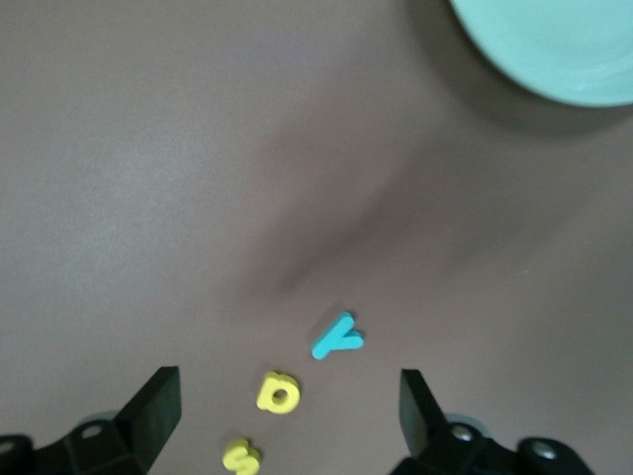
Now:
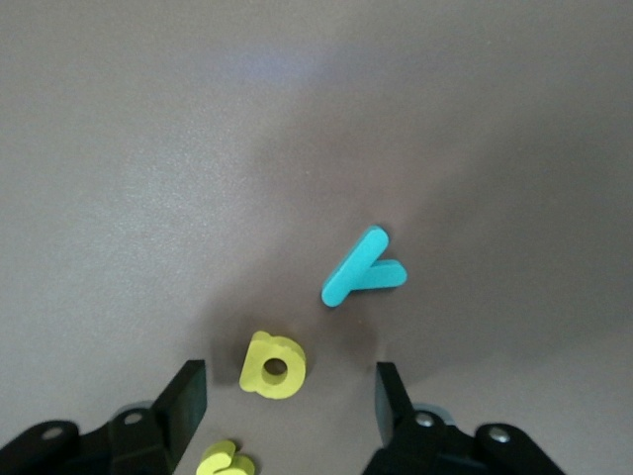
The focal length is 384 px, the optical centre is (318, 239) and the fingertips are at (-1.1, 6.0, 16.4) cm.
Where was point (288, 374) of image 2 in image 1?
[288, 398]
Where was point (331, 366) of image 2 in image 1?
[315, 394]
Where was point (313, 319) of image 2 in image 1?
[304, 365]
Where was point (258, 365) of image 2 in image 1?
[270, 393]
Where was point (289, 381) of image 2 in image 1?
[289, 403]
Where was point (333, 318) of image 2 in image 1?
[318, 366]
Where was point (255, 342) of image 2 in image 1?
[269, 379]
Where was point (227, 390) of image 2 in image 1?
[246, 407]
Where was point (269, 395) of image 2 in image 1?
[275, 411]
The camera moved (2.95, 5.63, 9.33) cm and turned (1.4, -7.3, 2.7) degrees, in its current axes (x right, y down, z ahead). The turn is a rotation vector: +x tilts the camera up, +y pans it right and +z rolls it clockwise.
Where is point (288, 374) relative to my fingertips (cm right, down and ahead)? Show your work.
Same point in image 1: (288, 398)
Lens distortion: small
Corrected for the turn = (288, 398) rotated by (-1.4, 7.3, -2.7) degrees = (345, 409)
Shift in x = 345 - 288 = 57 px
Pixels from centre = 345 - 318 = 27 px
Depth = (focal length * move right - pixels from centre * move ahead) / shift = (384 * 2.95 - 27 * 9.33) / 57 = (1132.8 - 251.91) / 57 = 880.89 / 57 = 15.5 cm
Right of the camera = (x - centre x) * depth / focal length = (288 - 318) * 15.5 / 384 = -1.2 cm
Down from the camera = (y - centre y) * depth / focal length = (374 - 239) * 15.5 / 384 = 5.4 cm
Offset = (right, down, depth) - fingertips = (-1.2, 5.4, 15.5) - (-1.1, 6.0, 16.4) = (-0.1, -0.6, -0.9) cm
Between the fingers? yes
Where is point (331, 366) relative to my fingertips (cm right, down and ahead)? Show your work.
Same point in image 1: (315, 394)
Lens distortion: small
Corrected for the turn = (315, 394) rotated by (-1.4, 7.3, -2.7) degrees = (372, 405)
Shift in x = 372 - 331 = 41 px
Pixels from centre = 372 - 318 = 54 px
Depth = (focal length * move right - pixels from centre * move ahead) / shift = (384 * 2.95 - 54 * 9.33) / 41 = (1132.8 - 503.82) / 41 = 628.98 / 41 = 15.3 cm
Right of the camera = (x - centre x) * depth / focal length = (331 - 318) * 15.3 / 384 = 0.5 cm
Down from the camera = (y - centre y) * depth / focal length = (366 - 239) * 15.3 / 384 = 5.1 cm
Offset = (right, down, depth) - fingertips = (0.5, 5.1, 15.3) - (-1.1, 6.0, 16.4) = (1.6, -0.9, -1.1) cm
Between the fingers? yes
